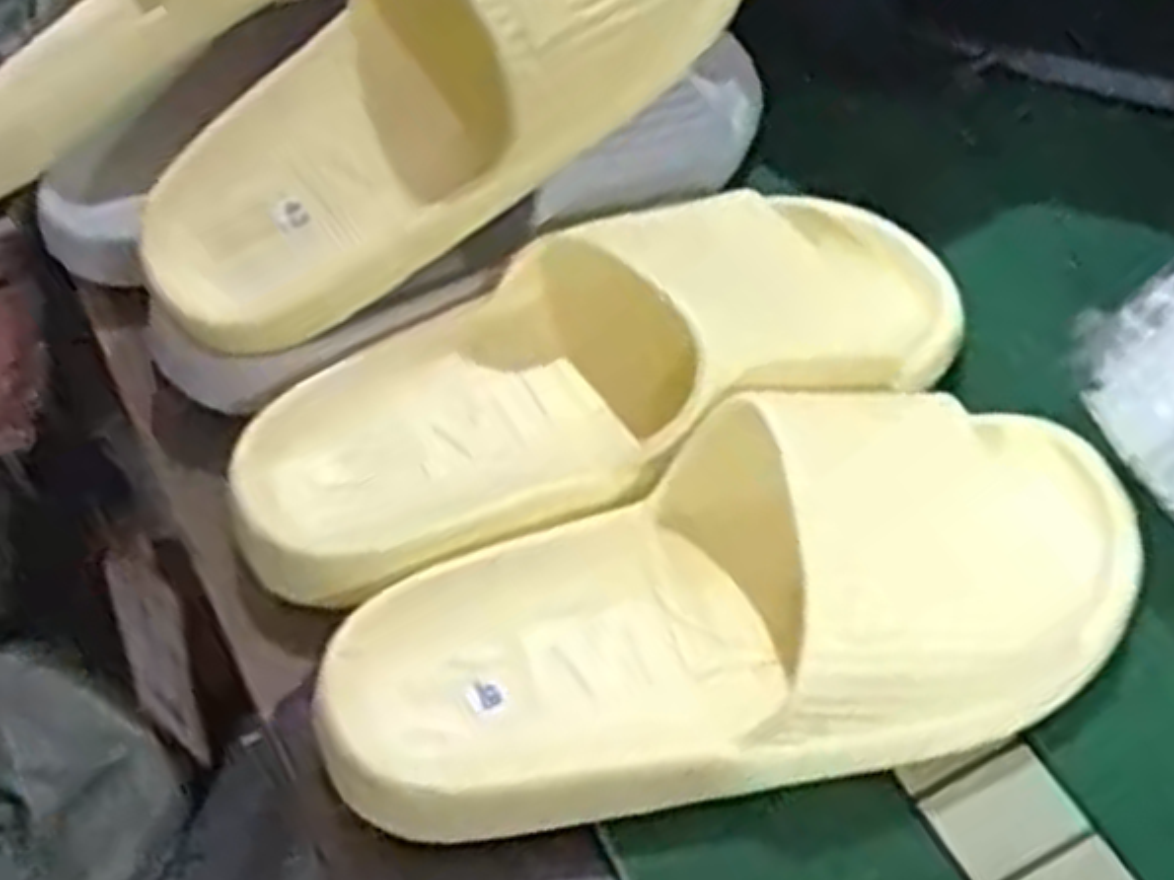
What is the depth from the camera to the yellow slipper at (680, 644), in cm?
44.1
